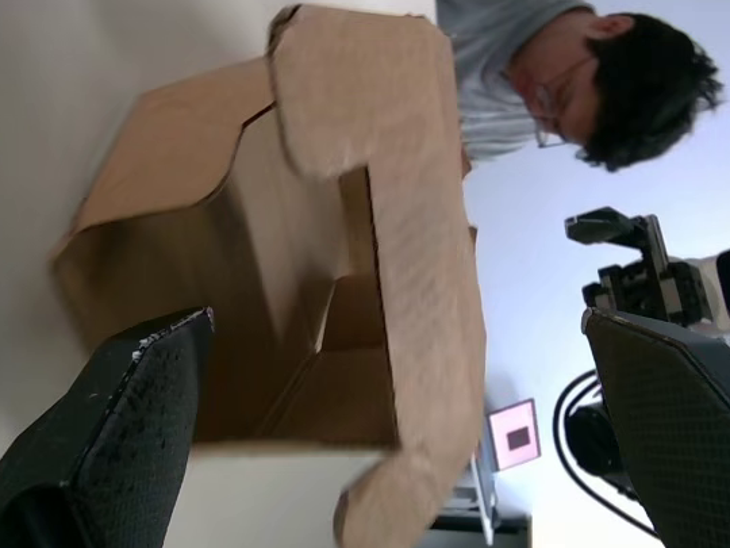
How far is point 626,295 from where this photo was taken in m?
0.306

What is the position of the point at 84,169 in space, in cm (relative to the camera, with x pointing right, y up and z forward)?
(-5.8, 2.2, 10.9)

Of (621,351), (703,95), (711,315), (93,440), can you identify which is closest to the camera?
(93,440)

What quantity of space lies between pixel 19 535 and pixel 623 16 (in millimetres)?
1037

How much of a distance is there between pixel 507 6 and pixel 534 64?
10.8 cm

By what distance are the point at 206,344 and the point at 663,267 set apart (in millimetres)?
281

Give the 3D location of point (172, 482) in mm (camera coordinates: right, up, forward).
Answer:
(-29, -31, 78)

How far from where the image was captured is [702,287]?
291 mm

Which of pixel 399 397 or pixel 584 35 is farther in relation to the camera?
pixel 584 35

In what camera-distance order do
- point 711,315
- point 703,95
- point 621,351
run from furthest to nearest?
point 703,95 → point 711,315 → point 621,351

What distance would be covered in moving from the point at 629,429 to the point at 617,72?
0.927 m

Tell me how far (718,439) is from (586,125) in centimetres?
92.8

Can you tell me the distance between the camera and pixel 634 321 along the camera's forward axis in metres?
0.087

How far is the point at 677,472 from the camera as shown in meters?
0.072

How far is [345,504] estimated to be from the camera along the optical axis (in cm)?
8.6

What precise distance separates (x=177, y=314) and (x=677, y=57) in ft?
3.206

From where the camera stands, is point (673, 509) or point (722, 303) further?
point (722, 303)

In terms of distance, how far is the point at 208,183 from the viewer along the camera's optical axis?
0.094 metres

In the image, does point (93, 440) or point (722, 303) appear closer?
point (93, 440)

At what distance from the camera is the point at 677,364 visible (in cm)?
7.2

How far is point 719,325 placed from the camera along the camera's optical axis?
29.2 cm

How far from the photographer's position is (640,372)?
0.269ft

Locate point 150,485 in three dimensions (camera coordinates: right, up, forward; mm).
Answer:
(-29, -28, 70)
